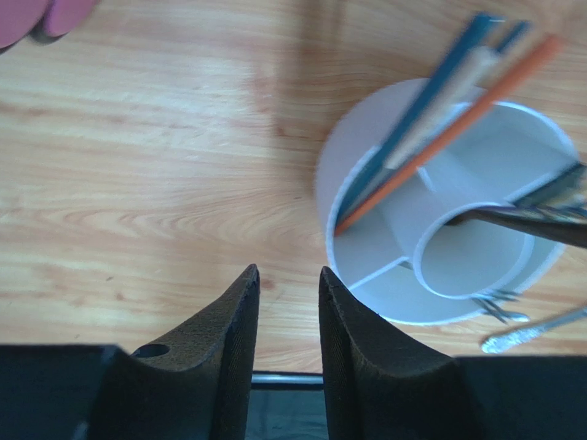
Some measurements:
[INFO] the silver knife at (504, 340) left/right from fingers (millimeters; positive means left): -227
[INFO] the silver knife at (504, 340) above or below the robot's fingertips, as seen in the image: below
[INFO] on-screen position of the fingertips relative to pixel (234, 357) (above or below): above
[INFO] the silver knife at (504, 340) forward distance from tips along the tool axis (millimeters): 97
